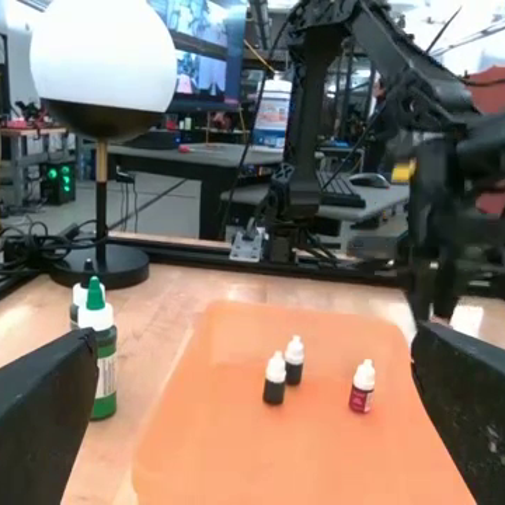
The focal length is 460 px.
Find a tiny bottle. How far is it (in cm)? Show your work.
Position in the image: (272, 393)
Edge pixels: (272, 404), (278, 351)
Apparent size = √((278 − 272)² + (404 − 351)²) = 53 px
True size ≈ 4.7 cm
Distance = focal length × true size ÷ apparent size = 460 × 4.7 ÷ 53 = 40.8 cm
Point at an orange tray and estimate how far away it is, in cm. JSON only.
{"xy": [232, 449], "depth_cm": 35.5}
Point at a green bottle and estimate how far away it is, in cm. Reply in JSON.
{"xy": [96, 314], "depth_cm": 35.7}
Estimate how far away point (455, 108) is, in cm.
46.0
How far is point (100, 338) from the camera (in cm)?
36.0
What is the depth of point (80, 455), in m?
0.339
